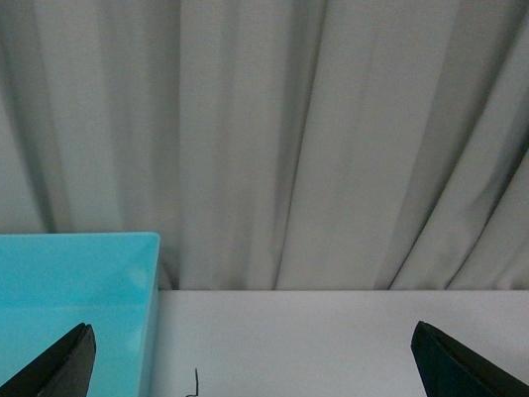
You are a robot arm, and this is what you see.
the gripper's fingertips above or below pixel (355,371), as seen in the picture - Above
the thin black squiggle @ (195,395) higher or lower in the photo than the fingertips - Lower
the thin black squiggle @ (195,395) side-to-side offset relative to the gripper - Left 24 millimetres
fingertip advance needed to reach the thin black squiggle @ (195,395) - 184 millimetres
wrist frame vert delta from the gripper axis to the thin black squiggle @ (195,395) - Down 255 millimetres
